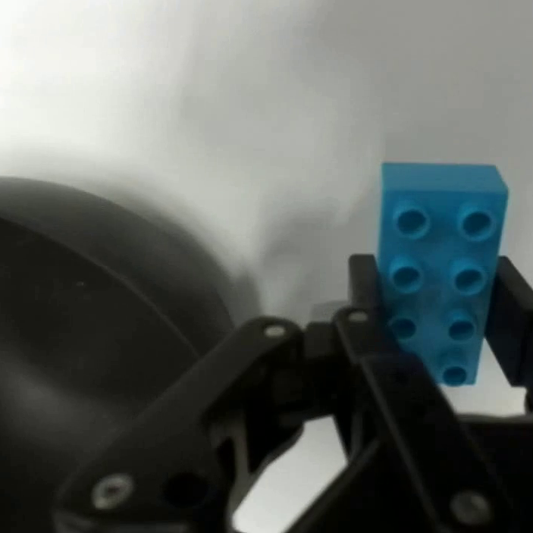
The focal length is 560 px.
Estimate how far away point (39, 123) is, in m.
0.205
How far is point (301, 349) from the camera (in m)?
0.119
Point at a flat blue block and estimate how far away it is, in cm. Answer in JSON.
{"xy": [443, 246], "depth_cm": 15.0}
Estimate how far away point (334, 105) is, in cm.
18.4
